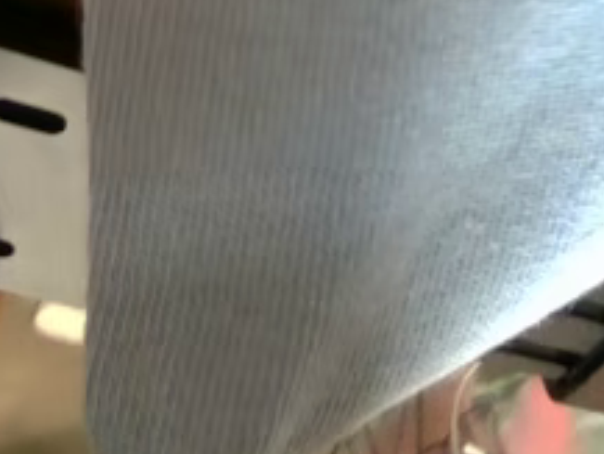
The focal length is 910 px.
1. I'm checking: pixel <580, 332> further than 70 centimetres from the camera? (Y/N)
N.
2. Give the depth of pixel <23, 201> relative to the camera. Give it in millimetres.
195 millimetres.
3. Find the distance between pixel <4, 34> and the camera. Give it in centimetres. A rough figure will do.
16 centimetres.
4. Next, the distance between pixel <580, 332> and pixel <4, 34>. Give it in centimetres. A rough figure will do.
18 centimetres.
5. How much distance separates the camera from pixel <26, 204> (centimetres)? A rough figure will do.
20 centimetres.
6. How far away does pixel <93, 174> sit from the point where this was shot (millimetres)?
192 millimetres.
